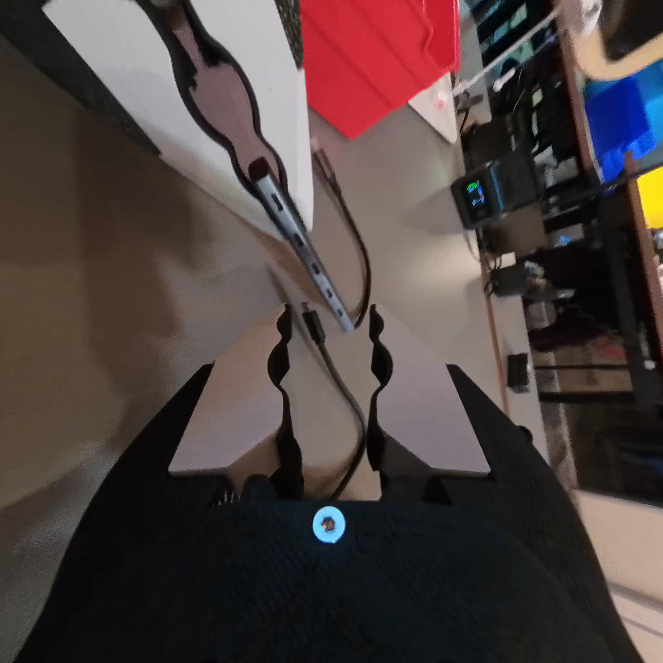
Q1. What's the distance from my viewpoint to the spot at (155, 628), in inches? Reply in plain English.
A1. The spot at (155, 628) appears at a camera distance of 1.5 in.

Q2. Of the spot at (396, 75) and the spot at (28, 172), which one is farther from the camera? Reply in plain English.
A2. In terms of distance to the camera, between the spot at (28, 172) and the spot at (396, 75) the larger belongs to the spot at (396, 75).

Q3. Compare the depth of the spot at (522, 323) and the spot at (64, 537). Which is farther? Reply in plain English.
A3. Looking at the spot at (522, 323) and the spot at (64, 537), the one further back is the spot at (522, 323).

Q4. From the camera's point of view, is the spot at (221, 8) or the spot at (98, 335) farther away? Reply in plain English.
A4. Out of the spot at (98, 335) and the spot at (221, 8), the one further from the camera is the spot at (98, 335).

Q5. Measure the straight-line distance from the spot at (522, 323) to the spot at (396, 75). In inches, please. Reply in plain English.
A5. The actual distance between the spot at (522, 323) and the spot at (396, 75) is close to 19.4 in.

